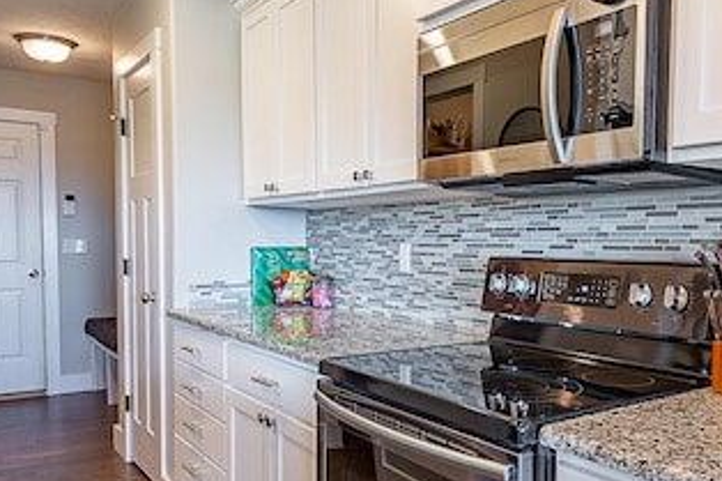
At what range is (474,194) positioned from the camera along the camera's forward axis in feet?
6.60

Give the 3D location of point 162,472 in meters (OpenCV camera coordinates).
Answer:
(-0.86, 1.03, 3.17)

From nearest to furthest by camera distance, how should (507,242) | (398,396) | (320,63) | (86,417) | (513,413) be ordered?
(513,413), (398,396), (507,242), (320,63), (86,417)

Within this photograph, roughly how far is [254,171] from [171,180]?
0.35m

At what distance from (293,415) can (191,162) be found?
1547 millimetres

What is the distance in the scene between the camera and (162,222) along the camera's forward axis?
3.19m

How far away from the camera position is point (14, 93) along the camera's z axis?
18.1 ft

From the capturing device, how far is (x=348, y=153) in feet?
7.66

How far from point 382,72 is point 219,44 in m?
1.30

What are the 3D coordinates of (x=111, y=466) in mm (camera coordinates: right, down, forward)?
(-1247, 1162, 3710)

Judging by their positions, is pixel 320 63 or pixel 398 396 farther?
pixel 320 63

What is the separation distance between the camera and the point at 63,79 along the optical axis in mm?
5676

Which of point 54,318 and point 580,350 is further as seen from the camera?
point 54,318

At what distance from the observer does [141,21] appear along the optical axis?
11.7 ft

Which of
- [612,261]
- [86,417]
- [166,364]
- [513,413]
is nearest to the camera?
[513,413]

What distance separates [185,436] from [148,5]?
1963 mm

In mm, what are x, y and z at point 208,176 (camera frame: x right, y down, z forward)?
(-637, -271, 3157)

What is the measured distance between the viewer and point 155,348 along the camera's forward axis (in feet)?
10.9

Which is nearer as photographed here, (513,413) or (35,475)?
(513,413)

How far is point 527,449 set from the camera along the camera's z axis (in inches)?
41.5

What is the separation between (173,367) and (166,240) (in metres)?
0.54

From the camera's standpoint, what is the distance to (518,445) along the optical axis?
41.6 inches

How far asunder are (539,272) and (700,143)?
696mm
